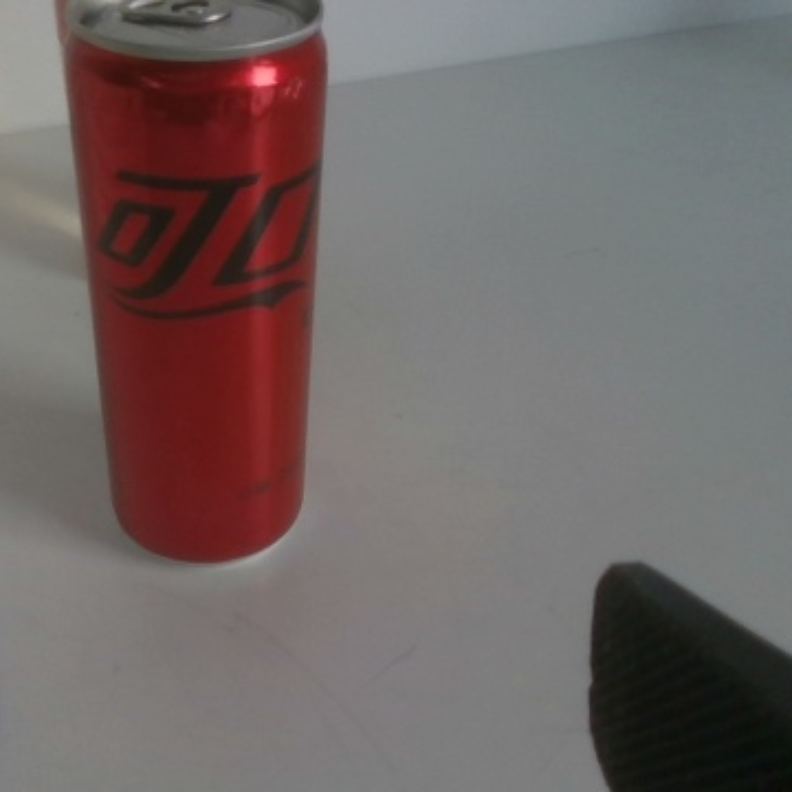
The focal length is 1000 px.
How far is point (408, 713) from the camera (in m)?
0.239
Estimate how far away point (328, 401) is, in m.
0.342
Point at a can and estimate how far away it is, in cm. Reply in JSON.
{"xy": [199, 276], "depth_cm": 21.6}
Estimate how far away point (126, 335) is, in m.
0.233
